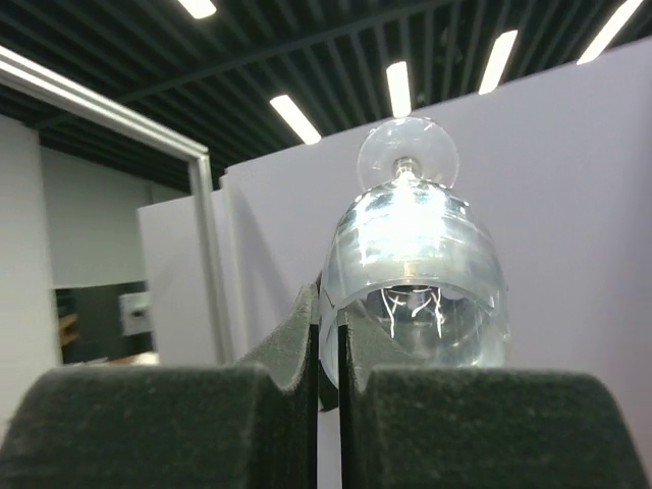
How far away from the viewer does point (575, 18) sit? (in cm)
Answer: Roughly 306.1 cm
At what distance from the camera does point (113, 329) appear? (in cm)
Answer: Roughly 117.2 cm
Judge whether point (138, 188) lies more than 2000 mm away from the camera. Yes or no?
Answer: Yes
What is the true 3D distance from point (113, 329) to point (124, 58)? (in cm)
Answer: Roughly 237.5 cm
